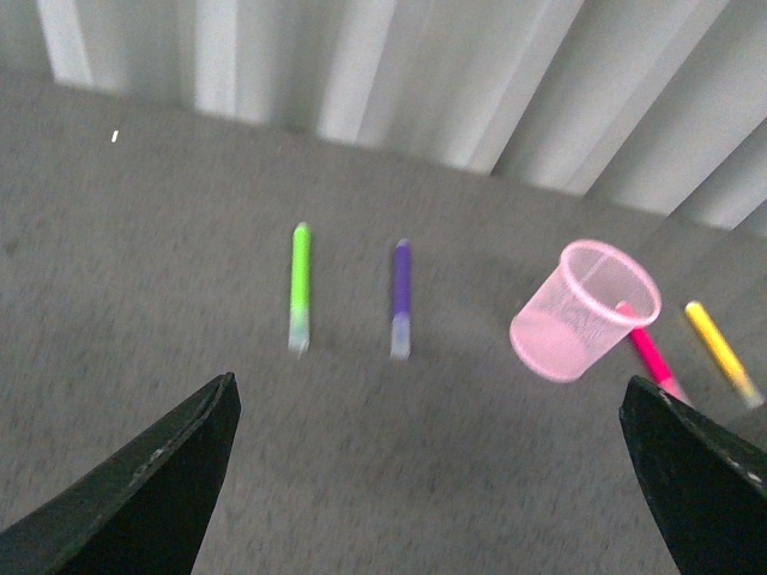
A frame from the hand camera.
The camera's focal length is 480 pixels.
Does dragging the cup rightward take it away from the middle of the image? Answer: Yes.
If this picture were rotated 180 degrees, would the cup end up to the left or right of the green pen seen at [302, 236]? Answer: Left.
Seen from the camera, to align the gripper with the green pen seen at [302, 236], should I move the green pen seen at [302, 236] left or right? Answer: Right.
